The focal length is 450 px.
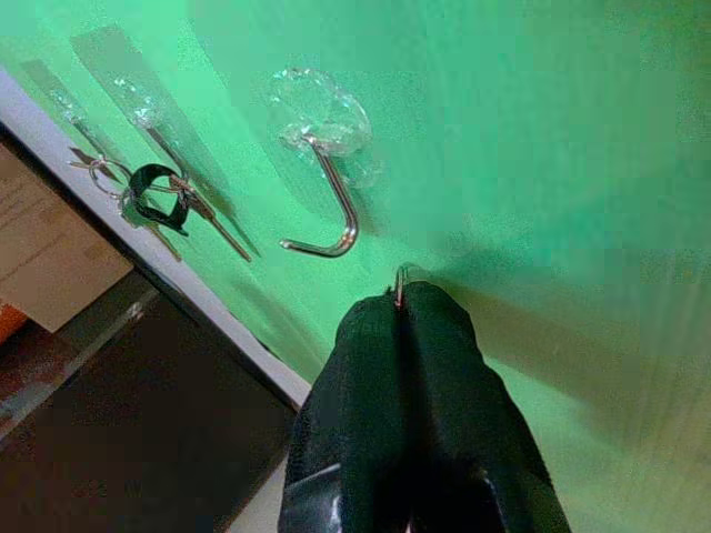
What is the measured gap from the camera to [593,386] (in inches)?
3.54

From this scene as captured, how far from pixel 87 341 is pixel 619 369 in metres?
0.819

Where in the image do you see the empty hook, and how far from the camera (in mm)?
[349, 211], 97 mm

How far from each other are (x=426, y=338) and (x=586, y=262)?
2.9 centimetres

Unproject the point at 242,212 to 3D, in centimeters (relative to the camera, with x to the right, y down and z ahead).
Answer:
(-4.1, -1.9, 16.3)

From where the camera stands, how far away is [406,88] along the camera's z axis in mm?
67

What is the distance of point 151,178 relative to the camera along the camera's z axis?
156 mm

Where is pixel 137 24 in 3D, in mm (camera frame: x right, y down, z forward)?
(-53, -58, 108)

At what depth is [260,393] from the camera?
0.883 meters

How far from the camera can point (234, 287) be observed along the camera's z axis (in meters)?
0.301

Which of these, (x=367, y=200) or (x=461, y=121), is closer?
(x=461, y=121)

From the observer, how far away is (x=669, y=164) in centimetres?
5.1

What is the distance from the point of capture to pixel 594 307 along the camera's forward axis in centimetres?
7.3

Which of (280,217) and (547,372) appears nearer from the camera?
(547,372)

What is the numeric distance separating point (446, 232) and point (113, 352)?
776mm

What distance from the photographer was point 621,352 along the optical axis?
77 mm

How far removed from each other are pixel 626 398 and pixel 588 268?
3.5cm

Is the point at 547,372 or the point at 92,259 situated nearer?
the point at 547,372
